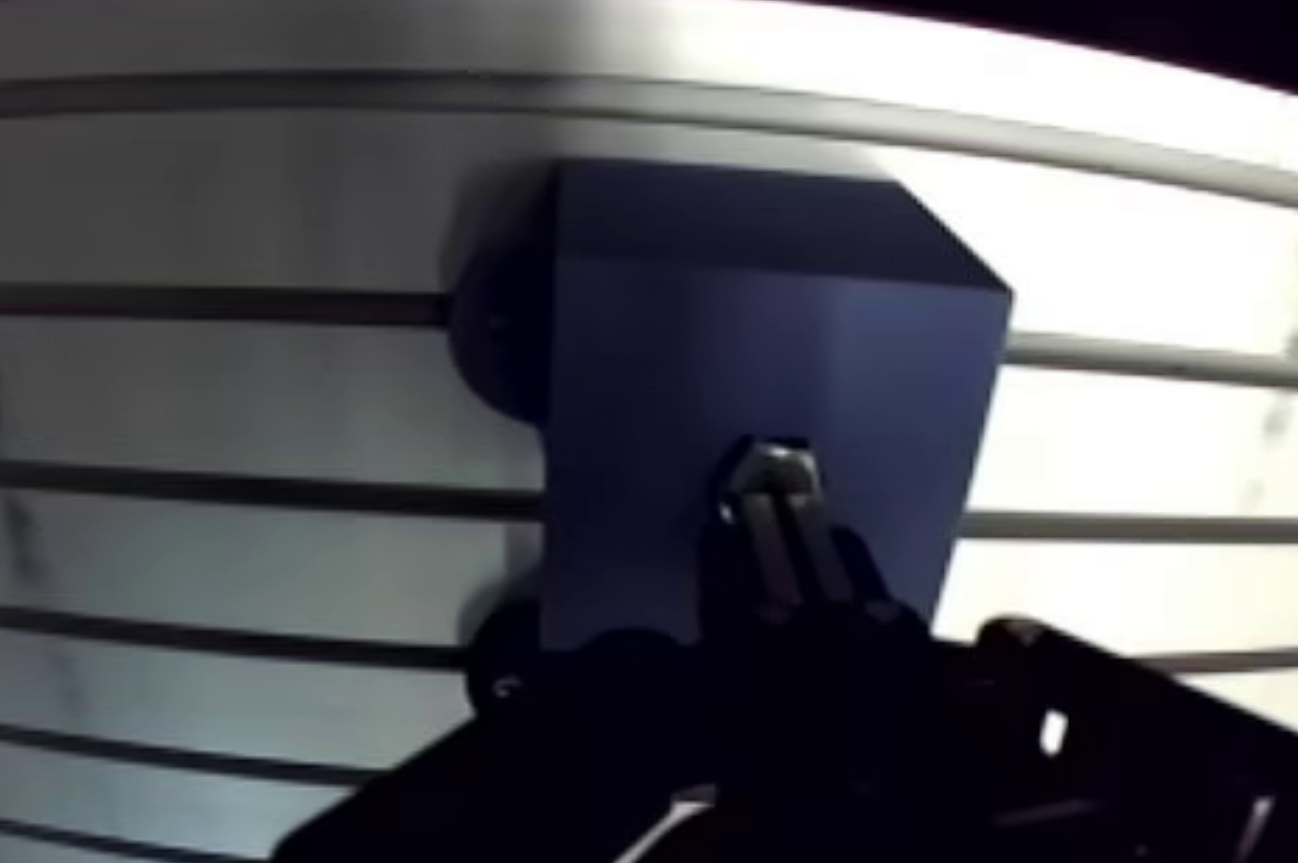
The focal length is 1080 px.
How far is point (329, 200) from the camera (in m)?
0.23
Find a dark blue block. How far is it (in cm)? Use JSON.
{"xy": [777, 312], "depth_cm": 16.5}
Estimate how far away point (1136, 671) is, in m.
0.12
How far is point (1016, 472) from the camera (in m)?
0.26
